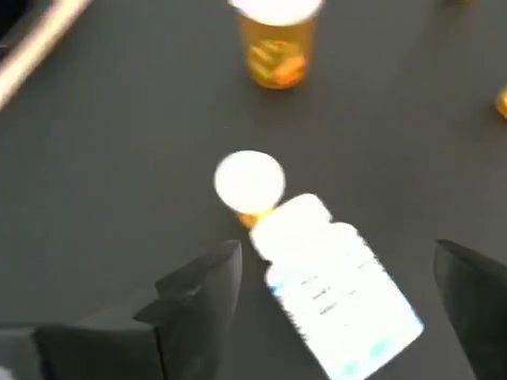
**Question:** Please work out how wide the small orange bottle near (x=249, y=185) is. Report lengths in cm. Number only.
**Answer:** 3

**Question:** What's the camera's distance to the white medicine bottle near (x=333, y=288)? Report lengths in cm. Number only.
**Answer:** 15

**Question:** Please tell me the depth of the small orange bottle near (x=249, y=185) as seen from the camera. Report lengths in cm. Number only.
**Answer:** 15

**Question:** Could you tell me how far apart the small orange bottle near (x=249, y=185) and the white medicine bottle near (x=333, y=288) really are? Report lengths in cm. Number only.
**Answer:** 6

